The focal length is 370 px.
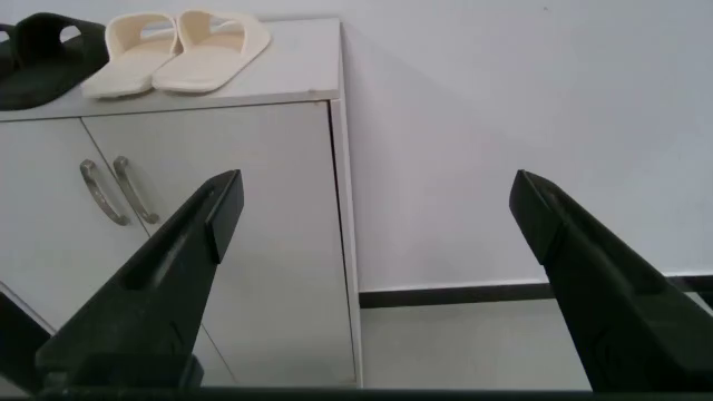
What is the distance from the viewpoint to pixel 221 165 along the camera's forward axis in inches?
15.02

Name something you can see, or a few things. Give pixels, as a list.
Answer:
- handles (100, 197)

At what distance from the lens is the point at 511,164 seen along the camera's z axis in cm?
64.8
